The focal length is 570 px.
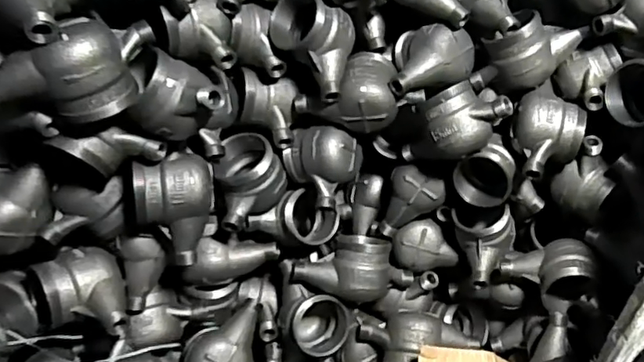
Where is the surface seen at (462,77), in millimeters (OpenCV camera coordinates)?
(177, -130, 687)

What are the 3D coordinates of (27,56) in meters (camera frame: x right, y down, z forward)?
(-0.257, -0.112, 0.563)

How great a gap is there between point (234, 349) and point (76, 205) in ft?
0.85

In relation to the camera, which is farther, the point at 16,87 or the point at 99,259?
the point at 99,259

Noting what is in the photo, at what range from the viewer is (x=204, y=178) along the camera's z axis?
2.270ft

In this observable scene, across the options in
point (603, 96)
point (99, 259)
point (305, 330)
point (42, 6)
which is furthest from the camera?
point (305, 330)

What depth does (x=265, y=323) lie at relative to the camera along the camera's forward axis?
2.682ft

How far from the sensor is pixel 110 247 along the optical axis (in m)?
0.75

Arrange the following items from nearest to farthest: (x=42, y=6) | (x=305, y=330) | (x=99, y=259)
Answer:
(x=42, y=6) → (x=99, y=259) → (x=305, y=330)

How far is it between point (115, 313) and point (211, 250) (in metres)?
0.14

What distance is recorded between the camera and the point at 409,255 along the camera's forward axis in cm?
79.6

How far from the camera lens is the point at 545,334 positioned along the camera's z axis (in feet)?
2.24

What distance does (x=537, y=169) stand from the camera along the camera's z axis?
2.137 feet

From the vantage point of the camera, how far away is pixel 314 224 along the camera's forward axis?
0.83 m

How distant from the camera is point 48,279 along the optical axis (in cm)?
69.4

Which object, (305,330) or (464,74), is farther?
(305,330)

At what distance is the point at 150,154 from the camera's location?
0.67 m

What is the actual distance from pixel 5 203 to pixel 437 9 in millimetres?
525

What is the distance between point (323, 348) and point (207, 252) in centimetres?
20.0

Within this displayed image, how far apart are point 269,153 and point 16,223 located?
0.28m

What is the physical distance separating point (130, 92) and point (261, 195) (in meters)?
0.20

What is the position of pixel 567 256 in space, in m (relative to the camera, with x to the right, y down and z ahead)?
(0.313, 0.097, 0.682)

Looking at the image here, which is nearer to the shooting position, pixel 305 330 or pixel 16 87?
pixel 16 87
